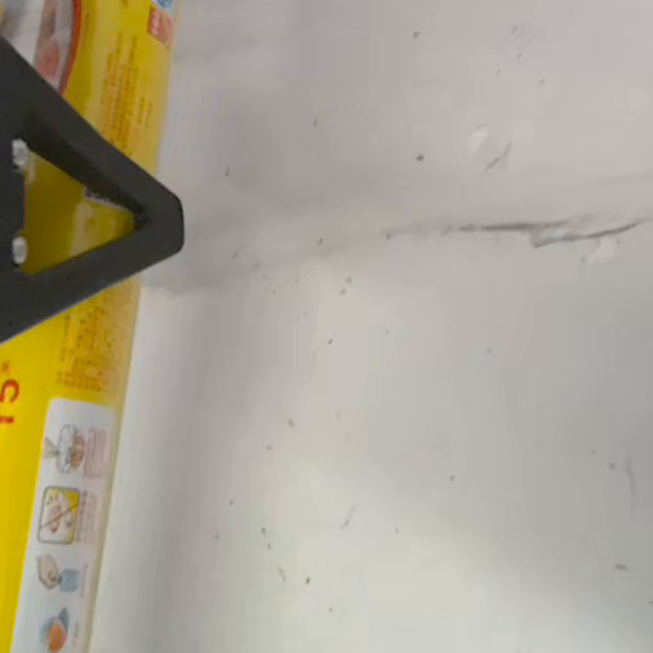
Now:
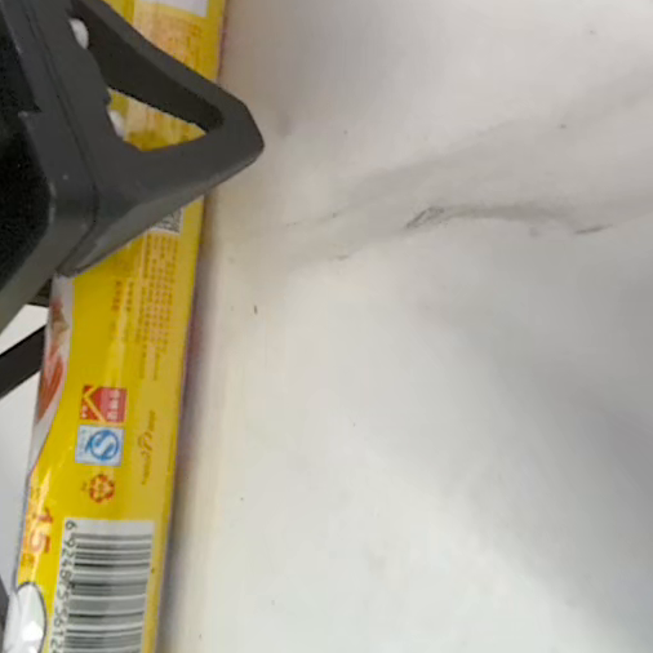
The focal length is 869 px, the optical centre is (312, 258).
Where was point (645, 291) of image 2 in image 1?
[193, 329]
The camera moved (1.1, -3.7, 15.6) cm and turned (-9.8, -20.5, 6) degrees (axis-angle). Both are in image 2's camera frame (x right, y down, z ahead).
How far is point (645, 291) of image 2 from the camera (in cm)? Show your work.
Match in image 1: (193, 329)
Lens distortion: small
Corrected for the turn = (193, 329) rotated by (9.8, 20.5, -6) degrees = (508, 174)
Disparity in x = 508 - 645 = -137 px
Pixels from centre = 508 - 312 = 196 px
Depth = (focal length * move right - pixels from centre * move ahead) / disparity = (869 * 1.1 - 196 * 15.6) / (-137) = (955.9 - 3057.6) / (-137) = -2101.7 / (-137) = 15.3 cm
